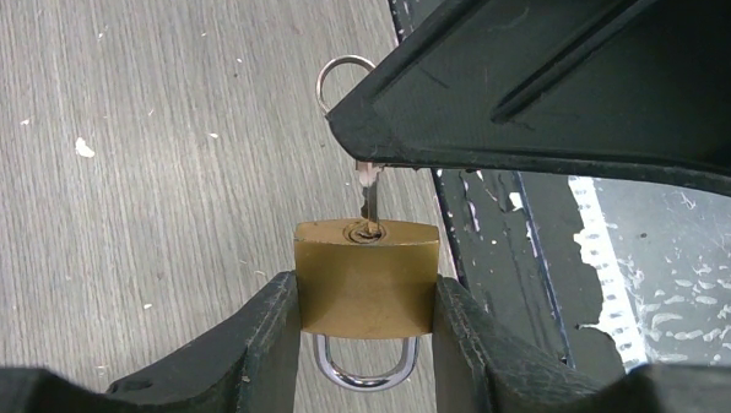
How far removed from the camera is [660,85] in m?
0.098

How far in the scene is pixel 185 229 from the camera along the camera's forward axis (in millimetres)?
267

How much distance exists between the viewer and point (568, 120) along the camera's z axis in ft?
0.343

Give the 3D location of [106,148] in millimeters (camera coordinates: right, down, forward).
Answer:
(-128, -28, 264)

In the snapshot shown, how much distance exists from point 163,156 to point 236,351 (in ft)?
0.678

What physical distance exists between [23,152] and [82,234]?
4.7cm

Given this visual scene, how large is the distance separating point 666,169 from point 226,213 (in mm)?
220

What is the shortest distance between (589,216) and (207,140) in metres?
0.259

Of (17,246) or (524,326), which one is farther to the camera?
(524,326)

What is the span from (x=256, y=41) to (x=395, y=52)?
22.5cm

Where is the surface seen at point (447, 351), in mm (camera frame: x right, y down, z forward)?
(17, 30, 108)

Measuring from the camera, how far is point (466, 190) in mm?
340

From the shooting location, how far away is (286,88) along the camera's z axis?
311 millimetres

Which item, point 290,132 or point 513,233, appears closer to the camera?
point 290,132

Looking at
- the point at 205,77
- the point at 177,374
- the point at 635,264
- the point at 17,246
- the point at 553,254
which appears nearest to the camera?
the point at 177,374

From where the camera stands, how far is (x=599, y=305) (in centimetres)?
35.0

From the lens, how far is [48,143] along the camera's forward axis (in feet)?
0.834

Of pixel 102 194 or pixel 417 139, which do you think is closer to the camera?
pixel 417 139

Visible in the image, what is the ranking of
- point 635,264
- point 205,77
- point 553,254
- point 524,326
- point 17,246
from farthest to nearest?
point 635,264
point 553,254
point 524,326
point 205,77
point 17,246

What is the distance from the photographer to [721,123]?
98mm

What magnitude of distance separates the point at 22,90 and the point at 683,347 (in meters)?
0.437

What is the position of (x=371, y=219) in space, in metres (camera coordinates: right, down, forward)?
(0.002, 0.004, 0.141)

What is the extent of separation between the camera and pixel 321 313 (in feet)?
0.453
